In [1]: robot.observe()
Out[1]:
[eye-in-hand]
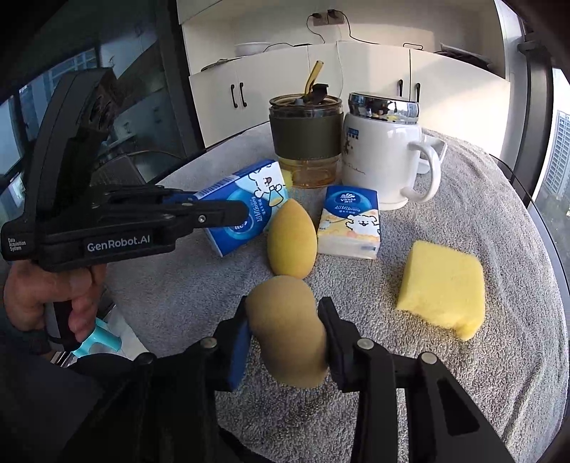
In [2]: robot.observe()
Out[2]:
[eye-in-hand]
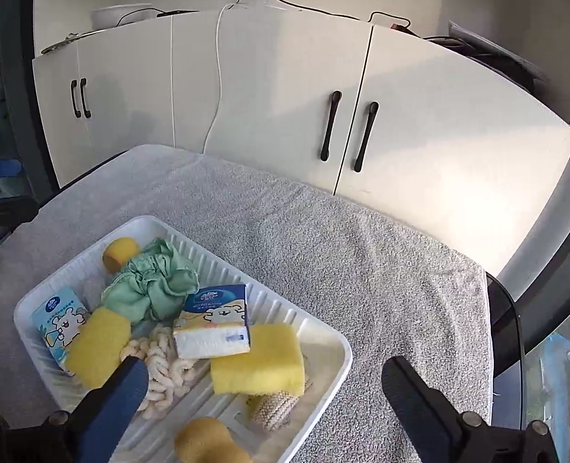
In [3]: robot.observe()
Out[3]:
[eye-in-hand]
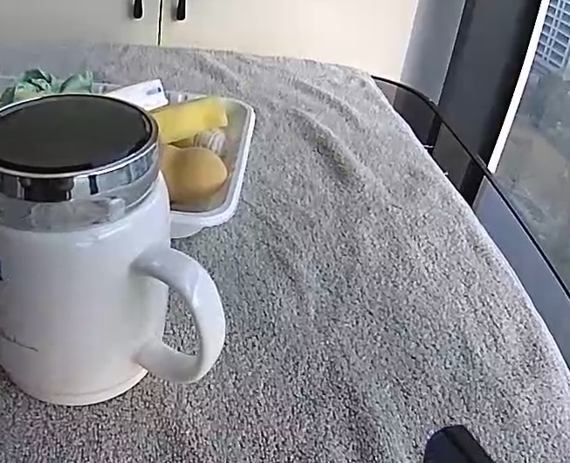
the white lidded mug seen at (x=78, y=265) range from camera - 179 millimetres.
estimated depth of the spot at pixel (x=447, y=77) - 798 millimetres.
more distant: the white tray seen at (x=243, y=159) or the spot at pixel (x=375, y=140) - The spot at pixel (x=375, y=140).
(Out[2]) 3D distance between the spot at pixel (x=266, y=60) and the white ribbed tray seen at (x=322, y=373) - 479 millimetres.
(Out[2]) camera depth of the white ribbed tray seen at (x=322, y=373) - 202 millimetres.
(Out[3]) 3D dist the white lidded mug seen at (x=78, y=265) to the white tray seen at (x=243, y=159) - 211 millimetres.
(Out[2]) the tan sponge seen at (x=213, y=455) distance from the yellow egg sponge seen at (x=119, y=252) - 203 millimetres.
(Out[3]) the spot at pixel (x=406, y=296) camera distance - 334 millimetres.
